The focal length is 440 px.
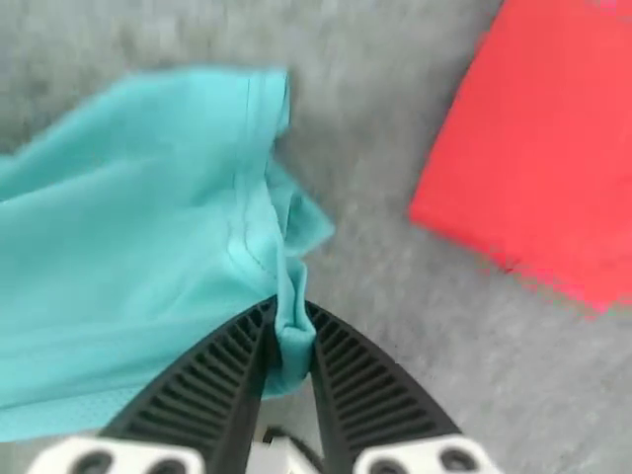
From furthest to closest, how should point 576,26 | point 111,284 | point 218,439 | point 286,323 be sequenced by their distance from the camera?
point 576,26 → point 111,284 → point 286,323 → point 218,439

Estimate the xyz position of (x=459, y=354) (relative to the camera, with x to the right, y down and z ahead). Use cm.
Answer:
(8.2, 7.1, 27.2)

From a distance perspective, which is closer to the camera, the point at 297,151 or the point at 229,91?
the point at 229,91

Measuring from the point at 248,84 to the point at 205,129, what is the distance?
1.18 inches

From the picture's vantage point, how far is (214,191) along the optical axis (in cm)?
21.8

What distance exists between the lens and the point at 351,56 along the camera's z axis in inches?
9.66

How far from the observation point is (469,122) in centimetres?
23.7

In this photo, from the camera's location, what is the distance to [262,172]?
0.717ft

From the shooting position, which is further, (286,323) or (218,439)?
(286,323)

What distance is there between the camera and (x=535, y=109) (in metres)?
0.236

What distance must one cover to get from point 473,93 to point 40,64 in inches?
9.10

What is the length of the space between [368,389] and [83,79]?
23.2cm

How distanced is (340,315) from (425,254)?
62mm

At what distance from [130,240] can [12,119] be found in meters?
0.106

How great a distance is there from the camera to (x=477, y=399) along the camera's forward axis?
0.910 ft

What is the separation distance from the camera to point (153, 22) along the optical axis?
0.238 metres

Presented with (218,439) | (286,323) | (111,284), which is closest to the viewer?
(218,439)

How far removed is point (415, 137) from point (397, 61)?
0.043 m

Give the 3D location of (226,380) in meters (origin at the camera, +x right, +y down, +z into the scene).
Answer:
(-0.022, 0.031, 0.097)

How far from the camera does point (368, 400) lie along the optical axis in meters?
0.093

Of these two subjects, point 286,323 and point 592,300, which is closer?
point 286,323

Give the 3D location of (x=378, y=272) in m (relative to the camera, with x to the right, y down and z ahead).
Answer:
(0.031, 0.020, 0.262)

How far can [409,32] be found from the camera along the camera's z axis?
245mm
